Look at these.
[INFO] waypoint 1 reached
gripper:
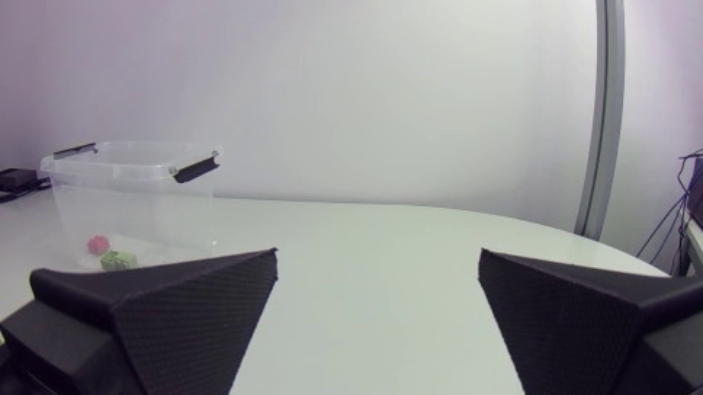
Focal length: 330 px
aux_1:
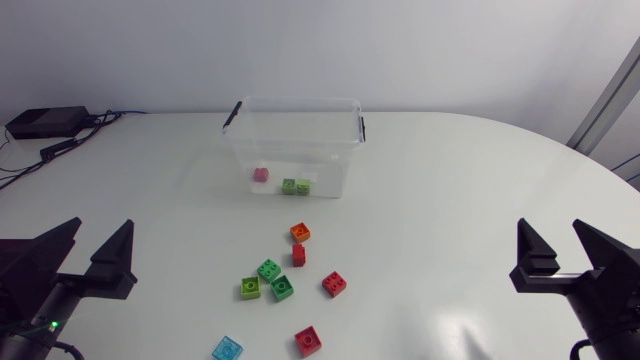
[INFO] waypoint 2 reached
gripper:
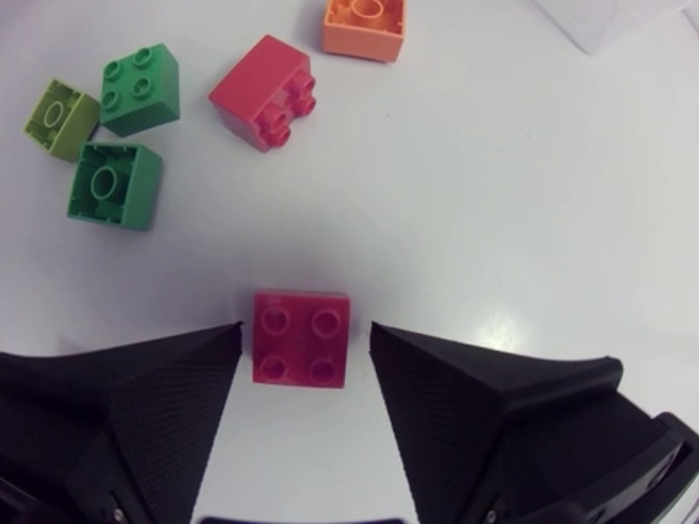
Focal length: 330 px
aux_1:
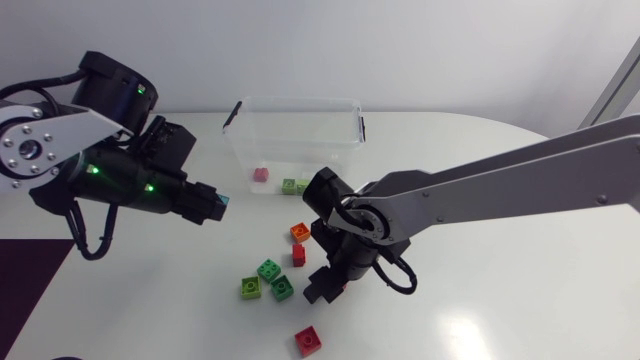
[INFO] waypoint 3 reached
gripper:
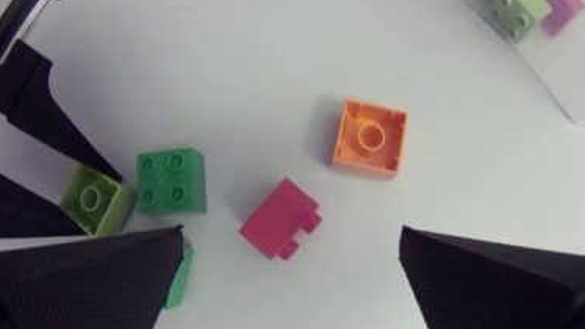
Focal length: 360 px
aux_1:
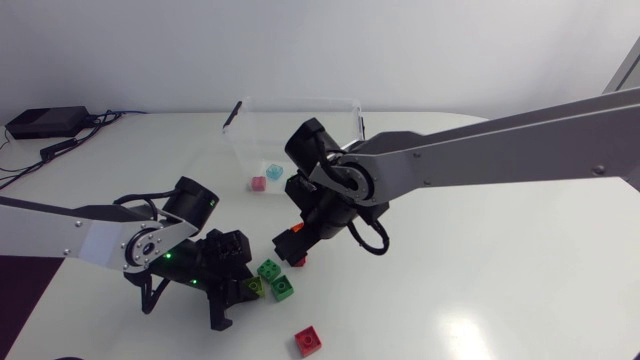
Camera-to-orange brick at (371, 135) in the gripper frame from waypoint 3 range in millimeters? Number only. 169
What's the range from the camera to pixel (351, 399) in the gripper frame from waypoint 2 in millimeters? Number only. 127
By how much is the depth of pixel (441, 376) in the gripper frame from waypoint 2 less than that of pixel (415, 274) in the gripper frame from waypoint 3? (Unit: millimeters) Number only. 25
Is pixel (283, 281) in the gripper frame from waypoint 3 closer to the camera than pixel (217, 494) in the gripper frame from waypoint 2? no
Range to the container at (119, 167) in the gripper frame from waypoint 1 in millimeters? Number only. 319
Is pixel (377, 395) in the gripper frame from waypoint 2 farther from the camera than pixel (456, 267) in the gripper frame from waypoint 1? no
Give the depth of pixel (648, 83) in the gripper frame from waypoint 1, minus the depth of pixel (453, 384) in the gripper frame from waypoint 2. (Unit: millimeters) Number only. 629
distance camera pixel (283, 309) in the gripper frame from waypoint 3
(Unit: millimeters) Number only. 170
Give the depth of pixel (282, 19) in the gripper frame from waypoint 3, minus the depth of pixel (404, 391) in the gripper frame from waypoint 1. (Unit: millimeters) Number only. -63
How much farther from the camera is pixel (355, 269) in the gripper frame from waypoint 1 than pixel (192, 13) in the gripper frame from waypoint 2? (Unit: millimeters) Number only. 378
